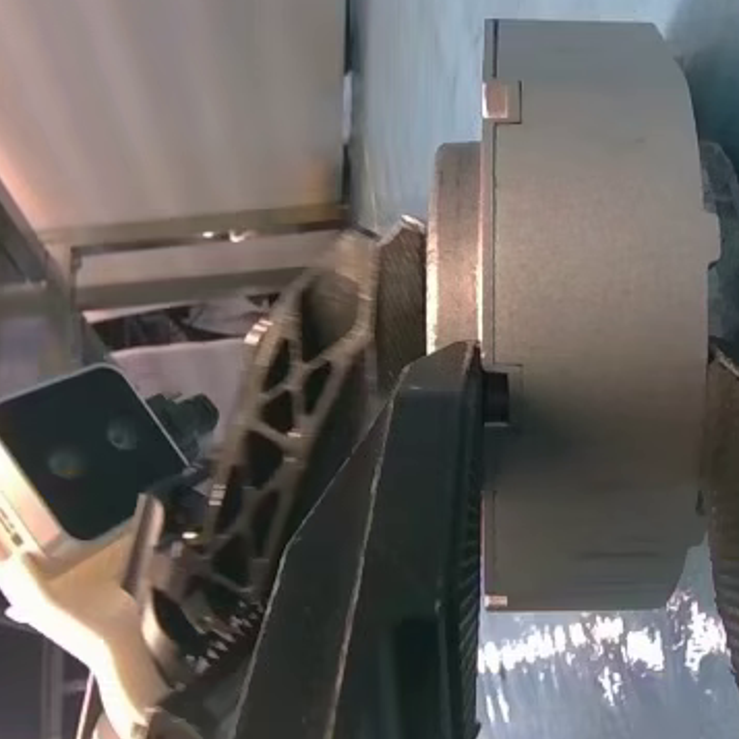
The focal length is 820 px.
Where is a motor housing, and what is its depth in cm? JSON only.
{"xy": [588, 321], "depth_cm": 8.8}
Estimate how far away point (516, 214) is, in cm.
9.1
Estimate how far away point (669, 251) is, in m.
0.089
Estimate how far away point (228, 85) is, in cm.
84.5
